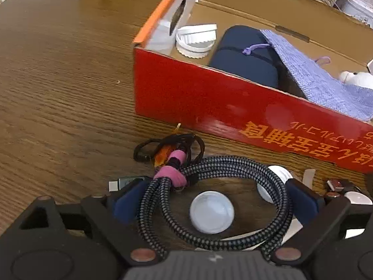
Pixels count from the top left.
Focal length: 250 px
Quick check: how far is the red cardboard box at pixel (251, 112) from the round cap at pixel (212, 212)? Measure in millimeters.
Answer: 73mm
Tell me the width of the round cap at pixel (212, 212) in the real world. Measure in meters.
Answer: 0.030m
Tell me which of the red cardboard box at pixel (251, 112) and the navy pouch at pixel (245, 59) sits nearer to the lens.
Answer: the red cardboard box
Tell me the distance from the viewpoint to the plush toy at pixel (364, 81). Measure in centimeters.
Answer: 24.2cm
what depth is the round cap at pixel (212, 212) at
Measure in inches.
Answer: 6.2in
